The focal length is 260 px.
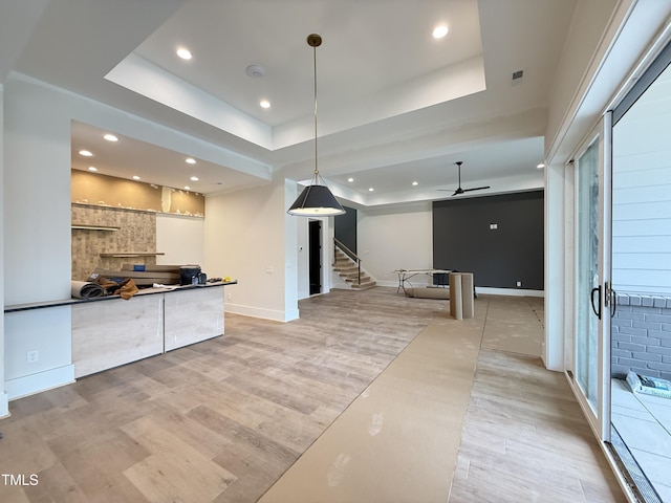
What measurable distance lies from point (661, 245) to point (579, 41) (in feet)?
6.35

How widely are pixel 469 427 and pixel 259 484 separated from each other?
160 centimetres

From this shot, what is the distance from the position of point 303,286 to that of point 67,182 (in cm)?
572

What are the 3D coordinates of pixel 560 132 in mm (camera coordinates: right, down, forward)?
(1975, -1045, 2279)

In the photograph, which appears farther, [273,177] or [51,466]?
[273,177]

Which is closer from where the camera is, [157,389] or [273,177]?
[157,389]

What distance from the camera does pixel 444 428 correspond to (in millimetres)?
2045

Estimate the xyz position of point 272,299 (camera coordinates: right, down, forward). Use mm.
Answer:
(-1316, 990, 5383)

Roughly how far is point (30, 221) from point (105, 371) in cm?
181

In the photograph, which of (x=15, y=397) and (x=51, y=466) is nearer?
(x=51, y=466)

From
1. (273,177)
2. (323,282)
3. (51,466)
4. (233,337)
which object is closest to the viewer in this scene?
(51,466)

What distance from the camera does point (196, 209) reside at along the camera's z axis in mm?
6277

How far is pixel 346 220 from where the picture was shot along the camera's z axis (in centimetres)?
1065

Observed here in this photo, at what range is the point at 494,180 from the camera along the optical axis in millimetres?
7629

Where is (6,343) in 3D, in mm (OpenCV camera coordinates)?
(-3095, 864, 2443)

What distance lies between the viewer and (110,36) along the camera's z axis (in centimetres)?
206

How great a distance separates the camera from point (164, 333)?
11.9 ft

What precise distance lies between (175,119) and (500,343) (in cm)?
553

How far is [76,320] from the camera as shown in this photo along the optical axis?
2873 mm

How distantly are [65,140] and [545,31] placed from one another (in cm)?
464

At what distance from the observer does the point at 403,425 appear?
6.79 feet

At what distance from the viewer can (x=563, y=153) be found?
8.82 ft

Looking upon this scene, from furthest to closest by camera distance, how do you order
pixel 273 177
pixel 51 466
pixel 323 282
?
1. pixel 323 282
2. pixel 273 177
3. pixel 51 466
